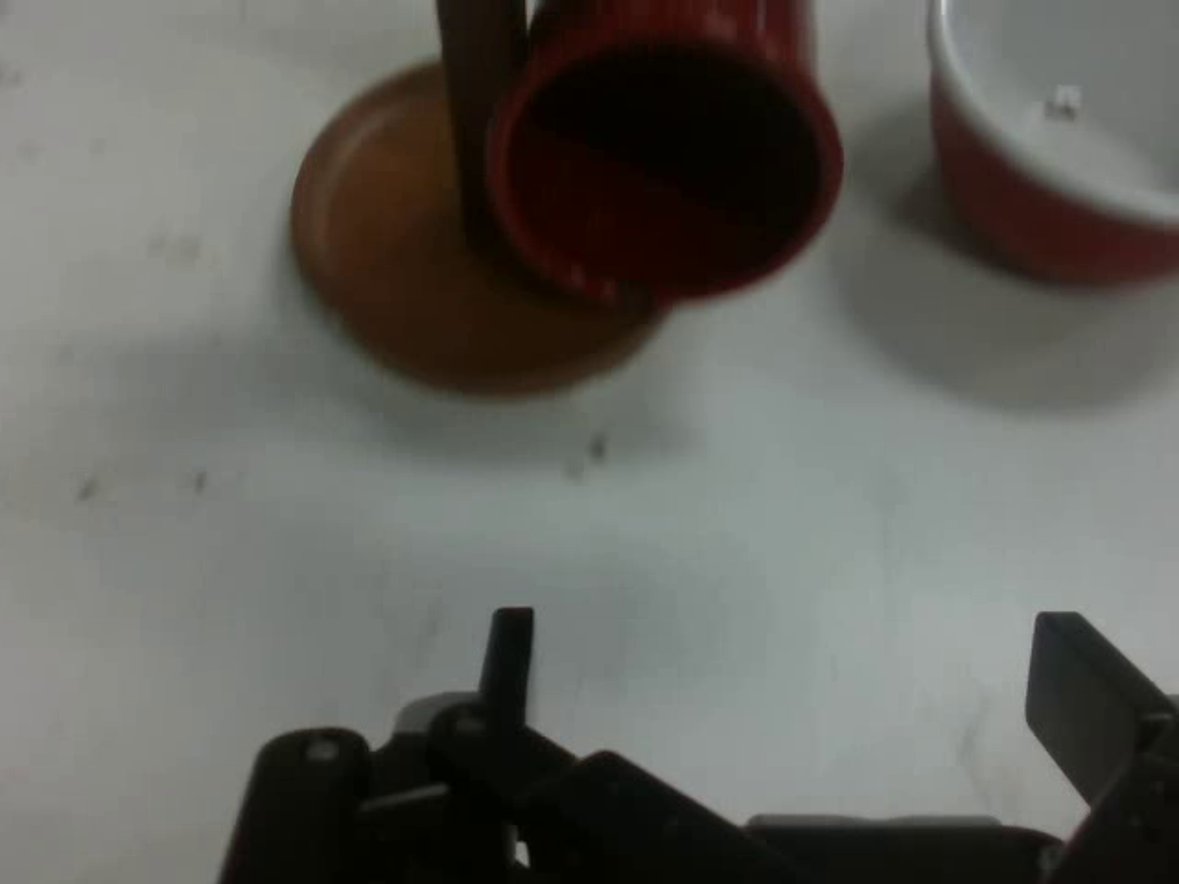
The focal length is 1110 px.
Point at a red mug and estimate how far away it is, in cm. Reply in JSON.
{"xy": [665, 151], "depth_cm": 39.0}
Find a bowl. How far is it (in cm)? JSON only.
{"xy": [1054, 91], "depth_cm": 46.1}
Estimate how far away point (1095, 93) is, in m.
0.459
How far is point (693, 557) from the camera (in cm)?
36.5
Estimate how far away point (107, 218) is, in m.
0.435
